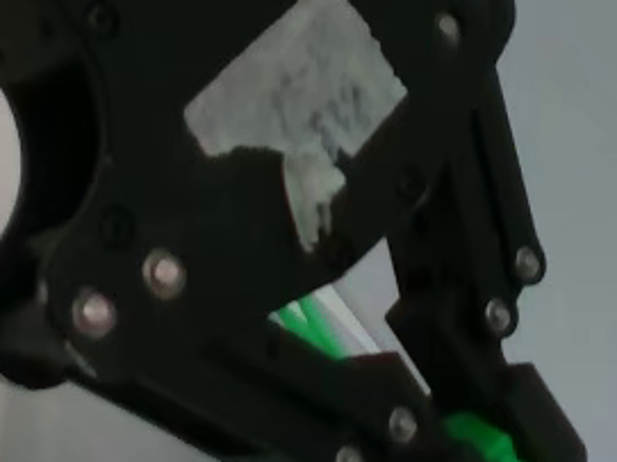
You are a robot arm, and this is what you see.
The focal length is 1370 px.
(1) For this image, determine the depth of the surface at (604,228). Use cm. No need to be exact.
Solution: 50 centimetres, roughly.
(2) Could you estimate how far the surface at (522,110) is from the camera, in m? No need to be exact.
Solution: The depth is 0.53 metres.
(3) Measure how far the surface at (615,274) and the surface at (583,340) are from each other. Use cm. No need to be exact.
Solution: Around 3 centimetres, point to point.
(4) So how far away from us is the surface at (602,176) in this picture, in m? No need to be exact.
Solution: I'd estimate 0.50 metres.
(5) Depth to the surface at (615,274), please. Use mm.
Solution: About 495 millimetres from the camera.
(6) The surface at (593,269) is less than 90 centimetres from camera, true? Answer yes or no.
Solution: yes
